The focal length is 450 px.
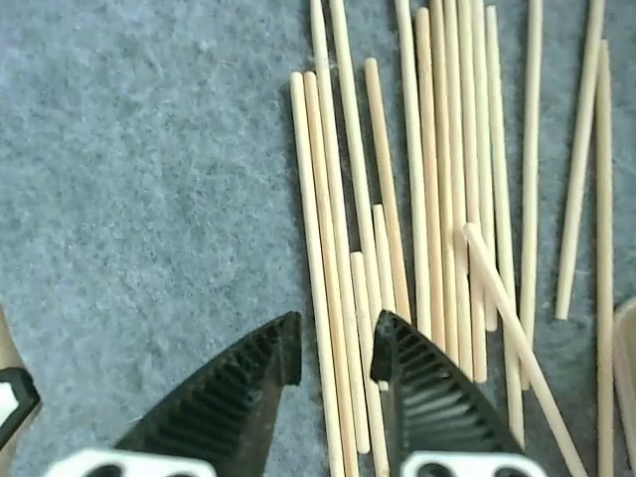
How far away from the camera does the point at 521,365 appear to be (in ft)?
0.622

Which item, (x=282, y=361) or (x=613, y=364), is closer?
(x=282, y=361)

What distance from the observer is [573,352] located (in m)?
0.195

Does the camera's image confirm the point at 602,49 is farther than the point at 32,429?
Yes

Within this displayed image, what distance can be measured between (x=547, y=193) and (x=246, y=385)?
15.9cm

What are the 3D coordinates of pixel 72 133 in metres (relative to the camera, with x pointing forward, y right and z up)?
(0.177, -0.101, 0.041)

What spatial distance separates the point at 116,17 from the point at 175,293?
114 mm

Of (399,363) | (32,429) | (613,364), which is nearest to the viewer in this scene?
(399,363)

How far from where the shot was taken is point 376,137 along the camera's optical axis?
18.8cm

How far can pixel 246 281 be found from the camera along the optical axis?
18.2 cm

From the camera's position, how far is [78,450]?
172mm

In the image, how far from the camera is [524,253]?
191mm

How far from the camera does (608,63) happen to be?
0.202 m

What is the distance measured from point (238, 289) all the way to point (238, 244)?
0.018 meters

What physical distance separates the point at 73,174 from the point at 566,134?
20.8cm

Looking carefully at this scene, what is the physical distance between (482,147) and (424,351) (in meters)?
0.113

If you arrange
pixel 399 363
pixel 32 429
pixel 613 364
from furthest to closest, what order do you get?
1. pixel 613 364
2. pixel 32 429
3. pixel 399 363

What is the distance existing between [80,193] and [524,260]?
0.183m

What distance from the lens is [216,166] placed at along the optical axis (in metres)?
0.182

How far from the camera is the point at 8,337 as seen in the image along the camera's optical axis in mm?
171

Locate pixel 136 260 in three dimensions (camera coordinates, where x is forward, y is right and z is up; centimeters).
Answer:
(17.7, -7.6, -0.9)

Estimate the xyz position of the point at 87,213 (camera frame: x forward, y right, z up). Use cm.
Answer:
(17.6, -9.5, 1.0)

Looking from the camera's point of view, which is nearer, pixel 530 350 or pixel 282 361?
pixel 282 361
